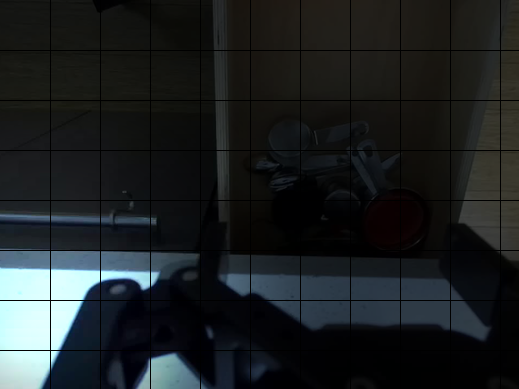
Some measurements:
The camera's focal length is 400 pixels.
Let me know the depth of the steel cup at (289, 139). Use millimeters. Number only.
476

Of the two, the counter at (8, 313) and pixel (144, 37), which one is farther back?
pixel (144, 37)

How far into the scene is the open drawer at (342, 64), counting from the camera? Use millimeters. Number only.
454

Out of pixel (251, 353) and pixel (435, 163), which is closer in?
pixel (251, 353)

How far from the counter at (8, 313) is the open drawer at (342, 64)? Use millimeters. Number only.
452

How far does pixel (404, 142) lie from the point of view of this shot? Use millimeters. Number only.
490

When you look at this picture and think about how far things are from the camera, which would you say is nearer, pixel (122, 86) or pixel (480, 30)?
pixel (480, 30)

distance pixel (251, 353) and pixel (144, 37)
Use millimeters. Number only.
1223

